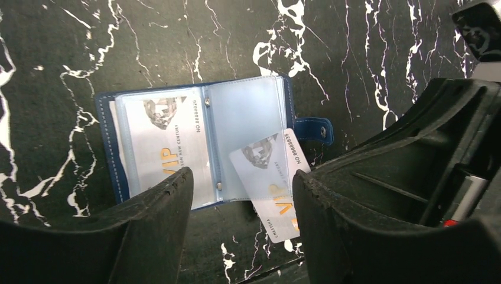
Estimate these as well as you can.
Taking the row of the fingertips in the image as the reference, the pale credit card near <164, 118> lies above it.
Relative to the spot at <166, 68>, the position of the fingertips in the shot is lower.
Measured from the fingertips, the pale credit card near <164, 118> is 7.8 centimeters away.
